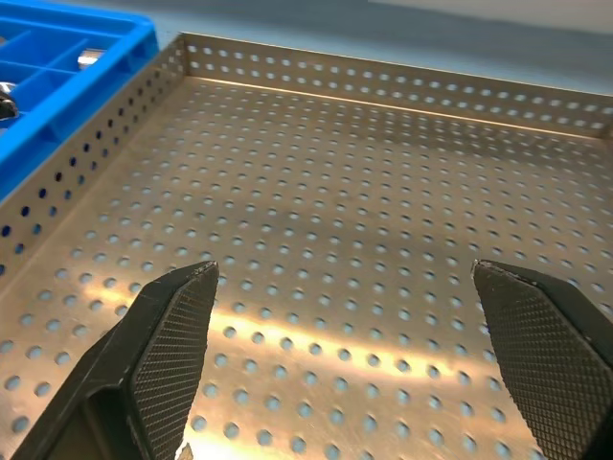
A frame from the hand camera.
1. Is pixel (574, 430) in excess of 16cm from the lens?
No.
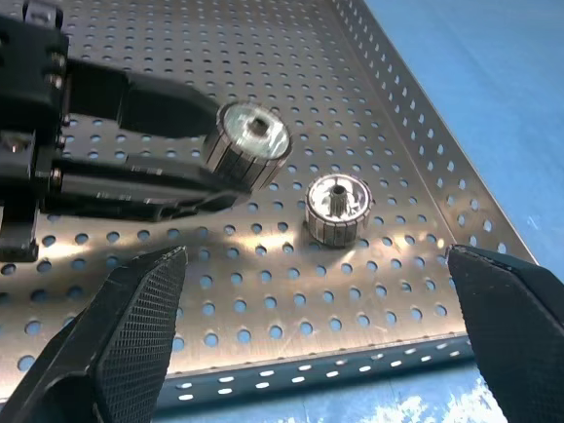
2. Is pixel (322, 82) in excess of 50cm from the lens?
No.
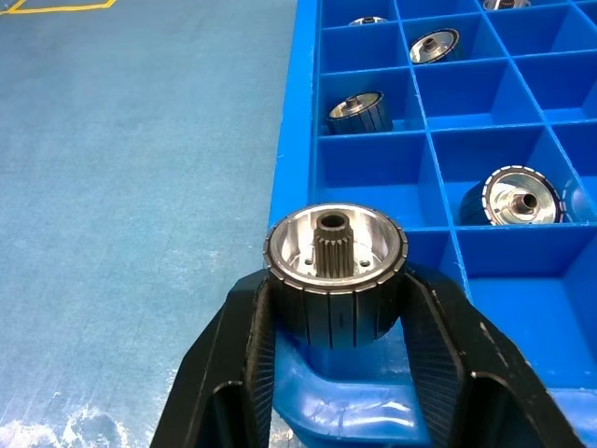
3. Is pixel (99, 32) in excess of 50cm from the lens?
No.
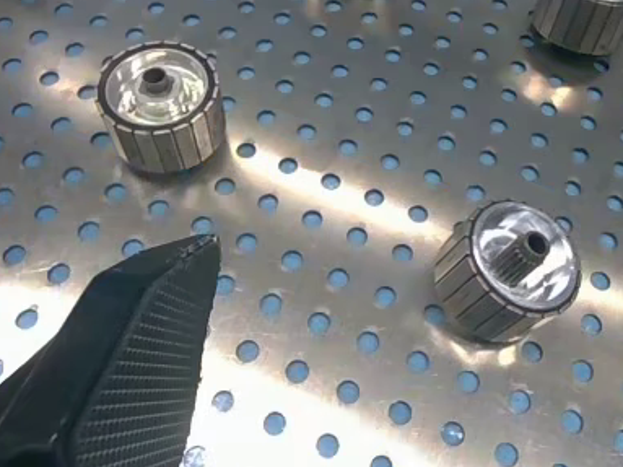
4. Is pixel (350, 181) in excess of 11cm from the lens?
Yes.
